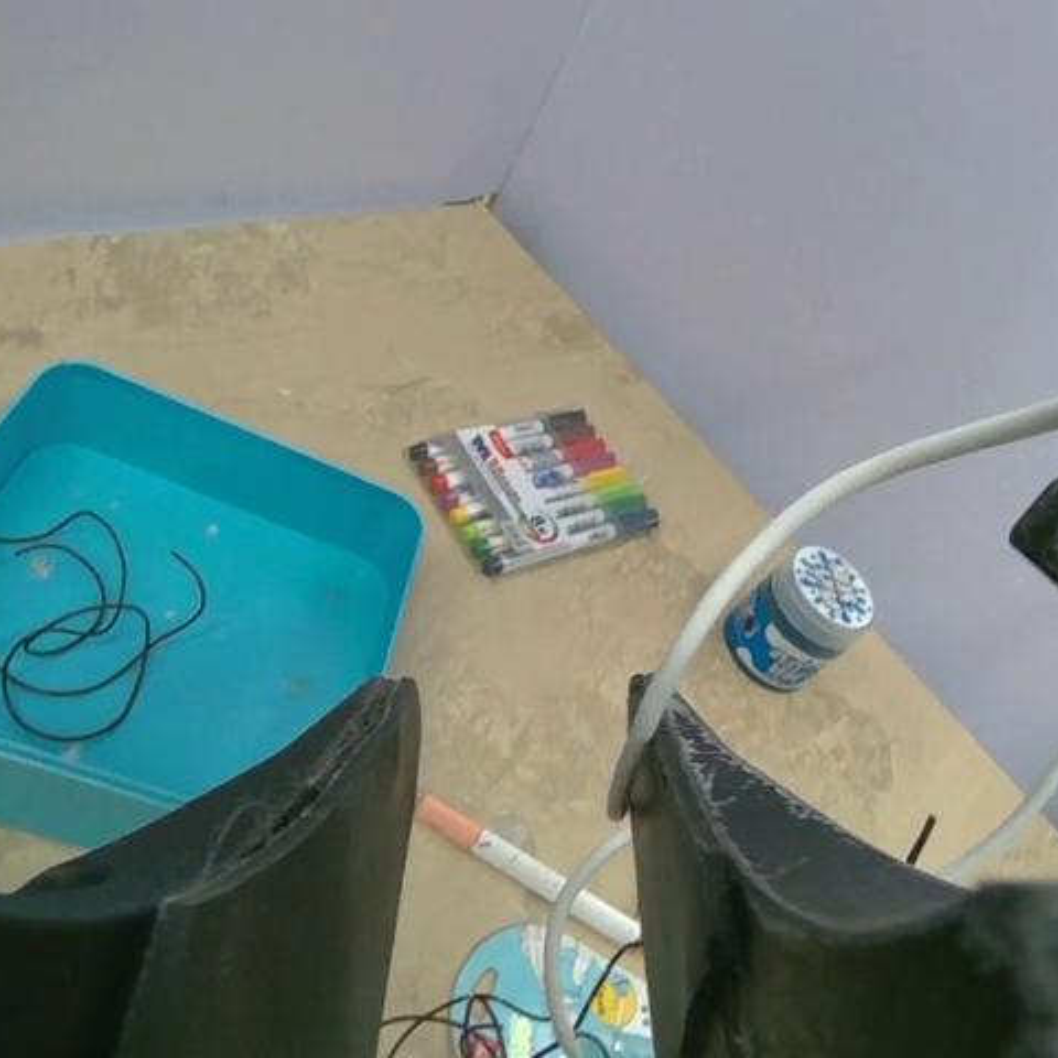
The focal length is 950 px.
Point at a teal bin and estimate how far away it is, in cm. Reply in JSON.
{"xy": [292, 534], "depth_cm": 48.6}
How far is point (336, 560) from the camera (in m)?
0.488
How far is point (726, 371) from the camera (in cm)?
73.1
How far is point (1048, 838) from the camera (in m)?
0.627
